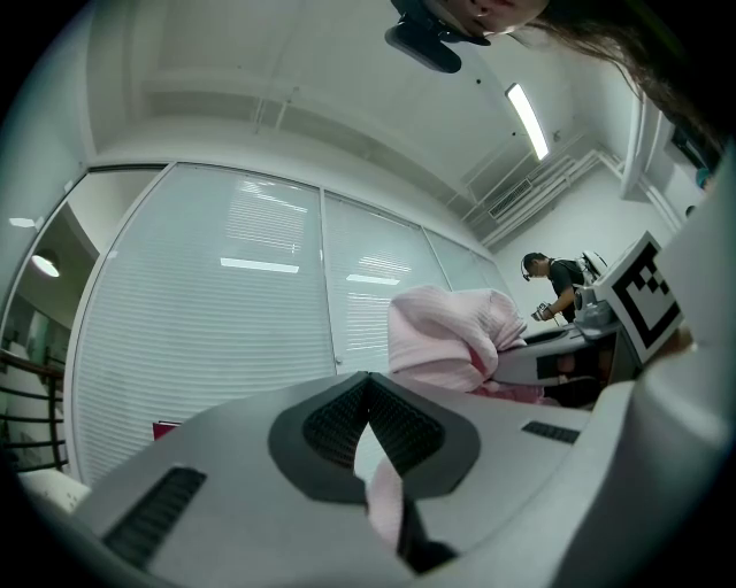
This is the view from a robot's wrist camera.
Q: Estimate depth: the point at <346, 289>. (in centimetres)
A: Approximately 83.6 centimetres.
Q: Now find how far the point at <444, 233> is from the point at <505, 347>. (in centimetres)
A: Straight line: 206.0 centimetres.
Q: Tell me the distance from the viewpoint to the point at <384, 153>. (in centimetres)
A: About 184.5 centimetres.
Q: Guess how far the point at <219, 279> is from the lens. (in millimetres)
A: I'd estimate 557 millimetres.
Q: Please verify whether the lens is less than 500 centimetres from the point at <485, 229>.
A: Yes.
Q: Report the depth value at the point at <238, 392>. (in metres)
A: Looks like 0.434 metres.
